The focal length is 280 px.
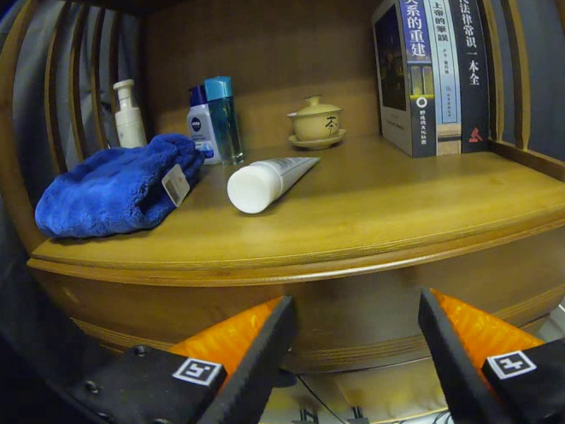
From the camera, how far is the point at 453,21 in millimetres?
192

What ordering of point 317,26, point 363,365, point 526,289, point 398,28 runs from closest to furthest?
point 526,289 < point 363,365 < point 398,28 < point 317,26

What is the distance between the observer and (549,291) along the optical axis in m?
0.147

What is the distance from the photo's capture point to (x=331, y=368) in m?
0.190

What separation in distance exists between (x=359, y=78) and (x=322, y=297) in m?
0.414

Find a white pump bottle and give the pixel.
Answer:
[128, 117]

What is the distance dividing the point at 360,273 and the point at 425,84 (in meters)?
0.240

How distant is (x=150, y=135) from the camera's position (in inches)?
19.58

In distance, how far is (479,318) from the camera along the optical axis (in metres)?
0.093

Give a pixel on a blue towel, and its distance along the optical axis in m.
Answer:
(120, 187), 0.203 m

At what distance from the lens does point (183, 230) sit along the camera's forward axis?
0.214m

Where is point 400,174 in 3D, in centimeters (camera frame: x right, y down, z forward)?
(10.8, -3.9, 23.9)

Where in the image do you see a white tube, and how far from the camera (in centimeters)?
[268,180], 20.7 centimeters

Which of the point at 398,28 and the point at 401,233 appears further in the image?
the point at 398,28

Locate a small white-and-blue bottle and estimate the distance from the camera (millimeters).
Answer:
[199, 126], 391 millimeters

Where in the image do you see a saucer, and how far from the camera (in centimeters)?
(318, 144), 37.7 centimeters

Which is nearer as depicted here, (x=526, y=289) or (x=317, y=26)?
(x=526, y=289)

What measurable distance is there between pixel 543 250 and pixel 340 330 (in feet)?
0.497

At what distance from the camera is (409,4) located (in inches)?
7.63

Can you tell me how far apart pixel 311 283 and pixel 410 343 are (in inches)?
4.13

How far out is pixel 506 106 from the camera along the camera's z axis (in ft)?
0.699

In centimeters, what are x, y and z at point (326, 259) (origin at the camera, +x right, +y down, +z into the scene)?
(2.3, 3.0, 14.9)
